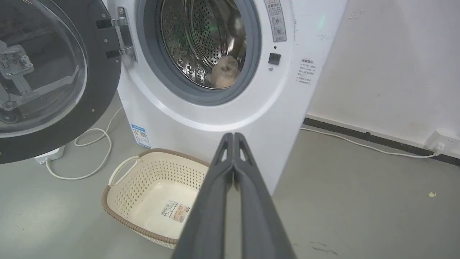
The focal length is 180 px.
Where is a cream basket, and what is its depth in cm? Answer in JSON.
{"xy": [149, 198], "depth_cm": 61.6}
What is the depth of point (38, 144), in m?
0.410
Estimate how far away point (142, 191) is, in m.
0.608
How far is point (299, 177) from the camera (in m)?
0.730
